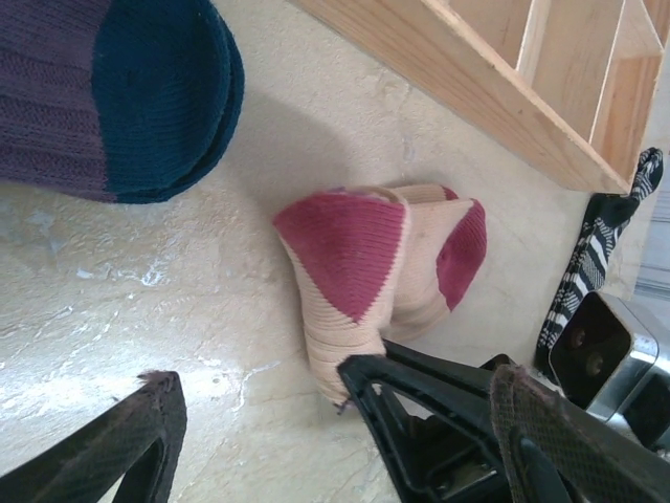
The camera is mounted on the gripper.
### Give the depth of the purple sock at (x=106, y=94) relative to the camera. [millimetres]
It's roughly 113 mm from the lens.

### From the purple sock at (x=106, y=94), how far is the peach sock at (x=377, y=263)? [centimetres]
Looks like 10.3 cm.

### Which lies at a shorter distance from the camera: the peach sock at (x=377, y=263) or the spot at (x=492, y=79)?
Should be the peach sock at (x=377, y=263).

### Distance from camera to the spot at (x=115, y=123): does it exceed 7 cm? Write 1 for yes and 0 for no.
1

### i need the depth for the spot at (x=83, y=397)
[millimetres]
Depth: 137 mm.

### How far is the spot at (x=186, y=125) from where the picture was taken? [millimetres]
121 mm or so.

